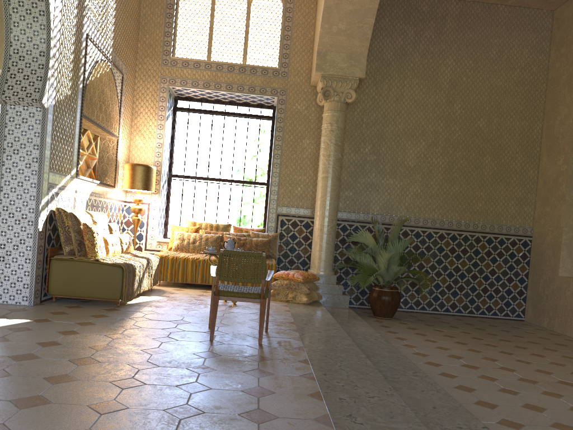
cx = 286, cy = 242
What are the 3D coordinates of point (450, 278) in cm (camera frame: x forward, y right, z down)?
(1327, 438, 96)

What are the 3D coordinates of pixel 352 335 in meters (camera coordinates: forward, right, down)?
(8.61, 1.15, 1.61)

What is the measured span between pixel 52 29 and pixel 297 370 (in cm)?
650

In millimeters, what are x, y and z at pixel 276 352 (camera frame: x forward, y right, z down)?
(6159, -129, 1364)

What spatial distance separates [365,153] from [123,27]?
6587 millimetres

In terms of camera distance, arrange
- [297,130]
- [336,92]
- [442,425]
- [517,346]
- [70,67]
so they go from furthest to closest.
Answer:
1. [297,130]
2. [336,92]
3. [517,346]
4. [70,67]
5. [442,425]

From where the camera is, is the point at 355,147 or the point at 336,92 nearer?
the point at 336,92

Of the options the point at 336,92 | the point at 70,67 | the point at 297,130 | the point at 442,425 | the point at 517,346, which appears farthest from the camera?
the point at 297,130

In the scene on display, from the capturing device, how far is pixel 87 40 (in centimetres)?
918

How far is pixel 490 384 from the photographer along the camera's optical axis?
689cm

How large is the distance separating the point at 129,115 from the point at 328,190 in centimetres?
533

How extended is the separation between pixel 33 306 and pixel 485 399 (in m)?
6.72

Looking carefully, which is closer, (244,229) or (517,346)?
(517,346)

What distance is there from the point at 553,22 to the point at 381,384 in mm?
12493

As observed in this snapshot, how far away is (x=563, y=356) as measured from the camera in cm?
922

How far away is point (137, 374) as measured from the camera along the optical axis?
4838 mm

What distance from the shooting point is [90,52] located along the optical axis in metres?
9.46

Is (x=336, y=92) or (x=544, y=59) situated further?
(x=544, y=59)

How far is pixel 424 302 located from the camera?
13.2m

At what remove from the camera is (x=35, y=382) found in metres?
4.37

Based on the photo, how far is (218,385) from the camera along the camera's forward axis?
4701 millimetres

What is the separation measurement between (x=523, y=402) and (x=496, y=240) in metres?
7.90

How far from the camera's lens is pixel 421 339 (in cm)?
973
